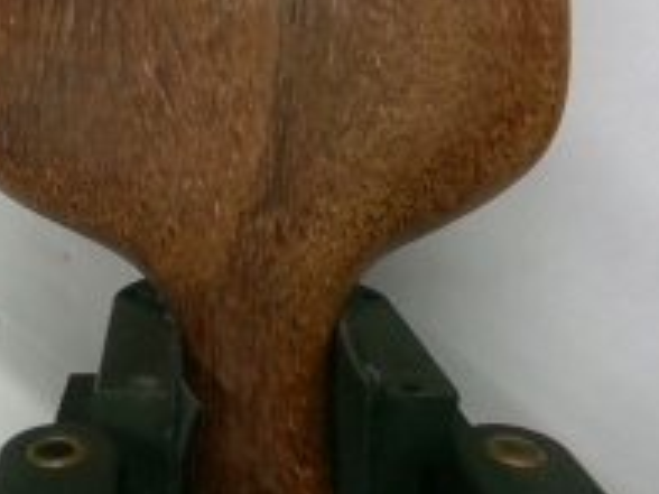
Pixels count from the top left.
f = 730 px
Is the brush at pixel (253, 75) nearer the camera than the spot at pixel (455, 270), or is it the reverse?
brush at pixel (253, 75)
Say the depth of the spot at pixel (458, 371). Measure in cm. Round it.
13
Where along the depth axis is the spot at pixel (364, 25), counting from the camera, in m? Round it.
0.08
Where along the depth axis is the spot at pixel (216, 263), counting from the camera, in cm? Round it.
7
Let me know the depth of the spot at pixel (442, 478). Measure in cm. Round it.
7
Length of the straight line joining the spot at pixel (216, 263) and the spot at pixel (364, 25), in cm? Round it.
3
